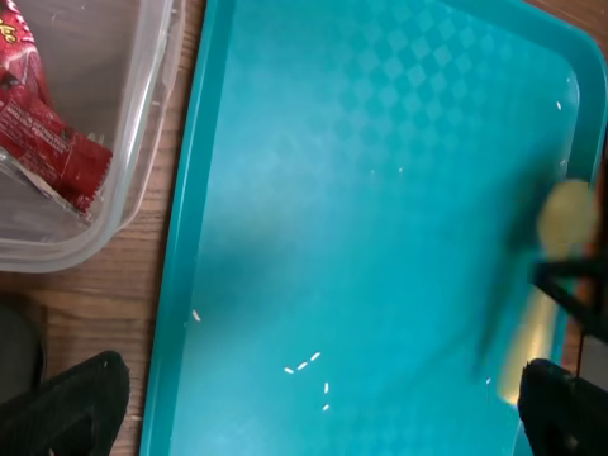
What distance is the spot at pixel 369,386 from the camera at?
Approximately 27.1 cm.
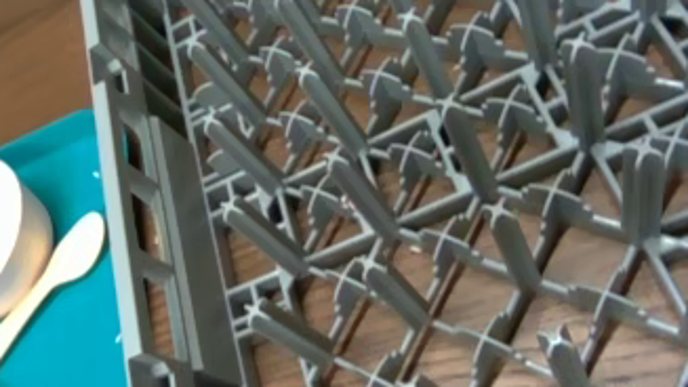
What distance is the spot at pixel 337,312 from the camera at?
Approximately 33.8 cm.
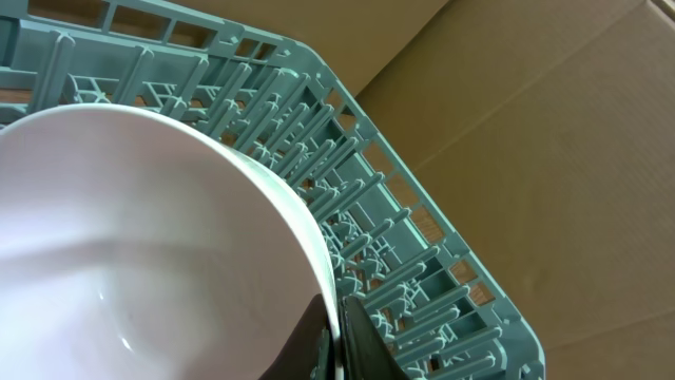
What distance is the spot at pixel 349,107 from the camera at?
Approximately 46.0 cm.
